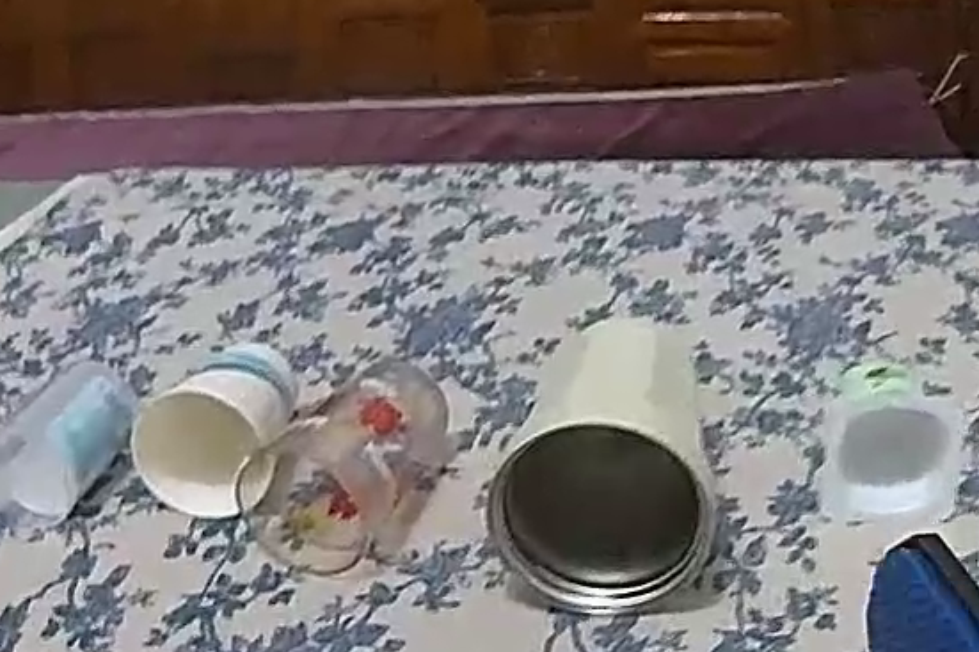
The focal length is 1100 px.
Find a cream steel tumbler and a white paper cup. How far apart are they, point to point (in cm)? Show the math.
Cream steel tumbler: at (608, 478), depth ≈ 45.5 cm
White paper cup: at (217, 434), depth ≈ 51.2 cm
Offset in the image plane ≈ 17.7 cm
Depth offset = 51.2 - 45.5 = 5.7 cm
Total distance = √(offset in the image plane² + depth offset²) = √(17.7² + 5.7²) = 18.6 cm
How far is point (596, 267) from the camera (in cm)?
73.8
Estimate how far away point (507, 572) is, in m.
0.46
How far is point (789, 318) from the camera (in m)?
0.65
